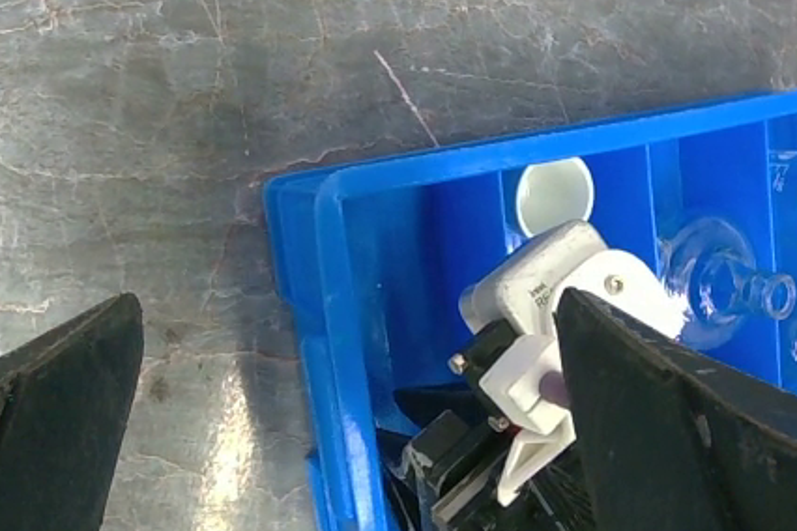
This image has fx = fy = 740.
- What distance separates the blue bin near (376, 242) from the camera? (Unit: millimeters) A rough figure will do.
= 355
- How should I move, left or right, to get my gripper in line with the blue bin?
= right
